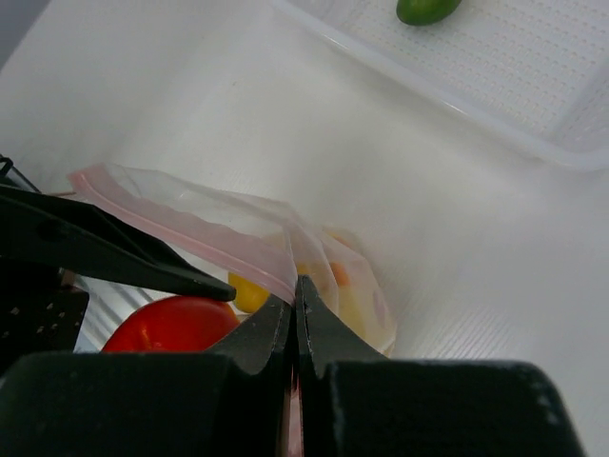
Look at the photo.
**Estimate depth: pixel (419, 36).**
414 mm

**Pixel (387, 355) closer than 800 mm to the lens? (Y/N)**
Y

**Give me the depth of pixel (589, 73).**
368 mm

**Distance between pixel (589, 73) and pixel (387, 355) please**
347 mm

